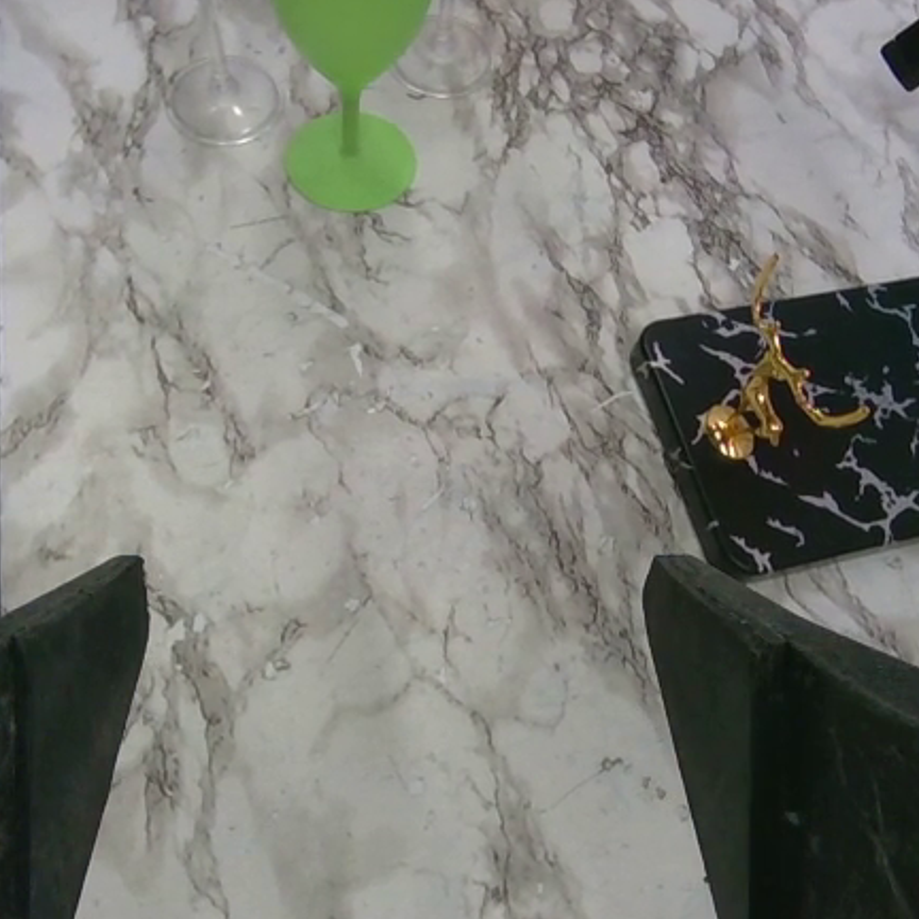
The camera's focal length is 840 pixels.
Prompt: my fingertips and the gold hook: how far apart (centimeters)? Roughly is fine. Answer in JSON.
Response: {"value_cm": 30}

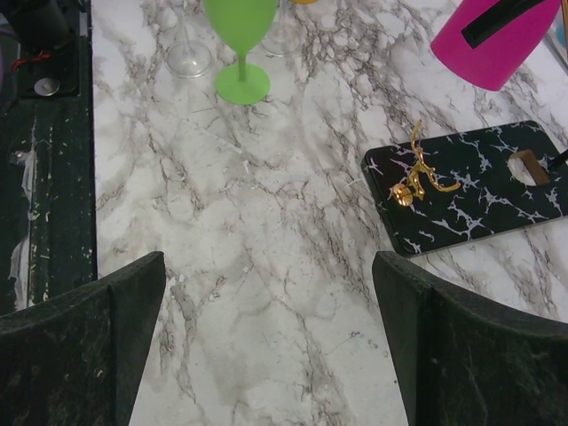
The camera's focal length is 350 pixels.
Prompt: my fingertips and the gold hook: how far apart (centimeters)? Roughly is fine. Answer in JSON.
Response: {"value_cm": 30}

